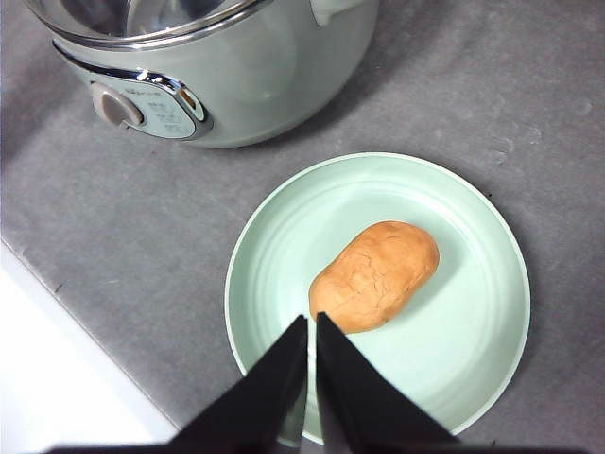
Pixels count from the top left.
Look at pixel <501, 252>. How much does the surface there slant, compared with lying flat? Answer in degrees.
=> Roughly 56°
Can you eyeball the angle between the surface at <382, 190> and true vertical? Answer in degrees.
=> Roughly 68°
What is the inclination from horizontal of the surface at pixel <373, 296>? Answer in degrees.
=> Roughly 14°
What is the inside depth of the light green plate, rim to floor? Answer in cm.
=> Roughly 2.2 cm
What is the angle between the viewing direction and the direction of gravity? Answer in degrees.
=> Roughly 23°
